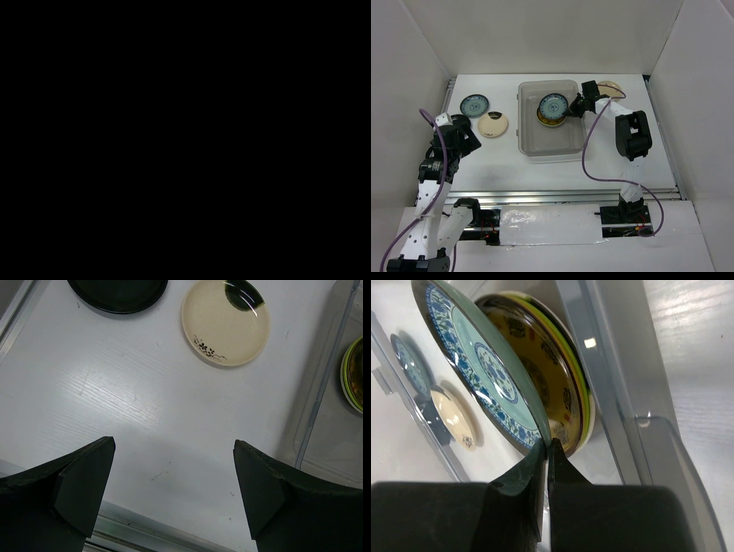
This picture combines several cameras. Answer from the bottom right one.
Operator: How much further from the camera does the blue plate at pixel column 476, row 365 appear to be than pixel column 517, row 468 (centimetres)?
Robot: Close to 11.1 cm.
Operator: How much further from the camera does pixel column 412, row 353 appear to be than the yellow plate at pixel column 541, row 382 (centimetres)?
Robot: Close to 28.0 cm.
Operator: How much further from the camera does pixel column 489, row 447 appear to be than pixel column 579, row 360 (centimetres)?
Robot: Close to 27.0 cm.
Operator: How much further from the camera does pixel column 404, row 358 appear to be than pixel column 577, row 422 (centimetres)?
Robot: Close to 33.7 cm.
Operator: Pixel column 672, row 409 — depth (centimetres)?
Robot: 14.3 cm.
